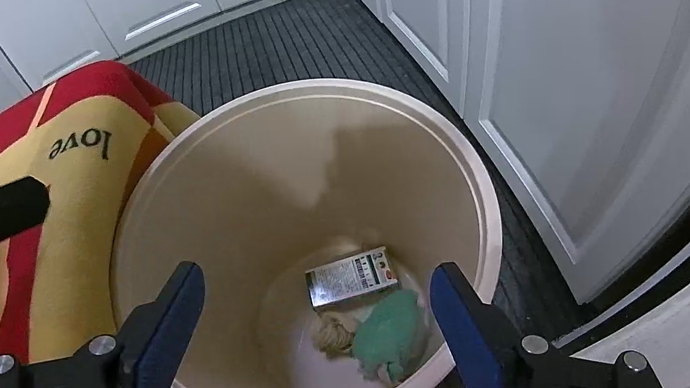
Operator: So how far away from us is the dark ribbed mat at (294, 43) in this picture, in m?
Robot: Roughly 1.169 m
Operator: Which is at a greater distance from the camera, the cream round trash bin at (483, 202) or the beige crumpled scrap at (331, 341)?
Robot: The beige crumpled scrap
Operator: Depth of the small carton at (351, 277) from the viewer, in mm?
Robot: Roughly 434 mm
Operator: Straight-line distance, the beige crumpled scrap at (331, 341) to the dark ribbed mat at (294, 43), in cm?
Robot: Roughly 98.2 cm
